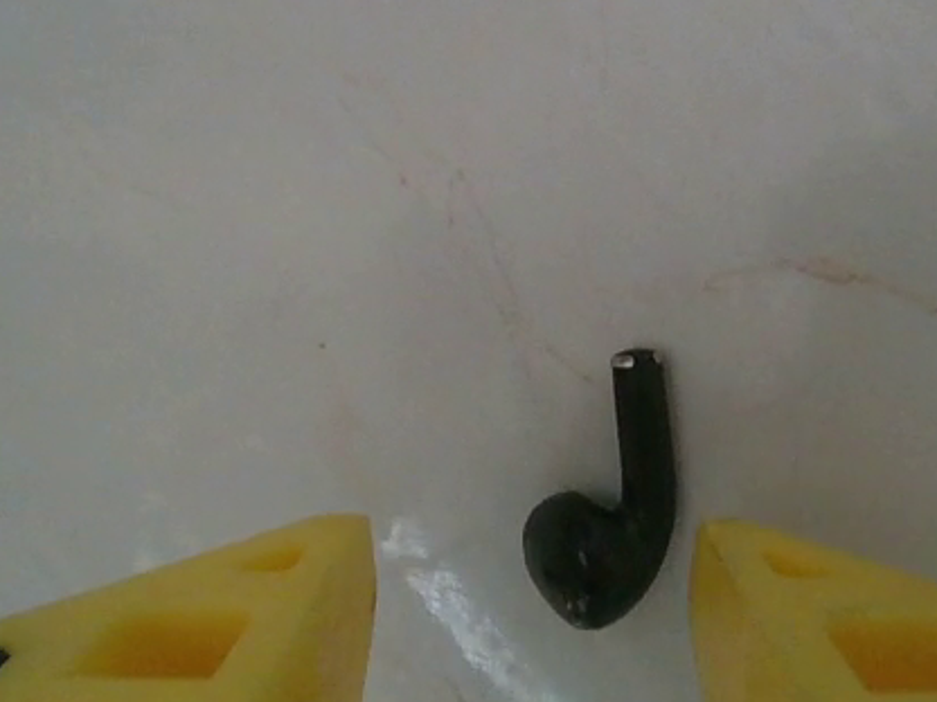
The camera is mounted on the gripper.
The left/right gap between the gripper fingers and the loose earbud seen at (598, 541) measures 8 millimeters to the right.
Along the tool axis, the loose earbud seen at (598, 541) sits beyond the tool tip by 7 millimeters.
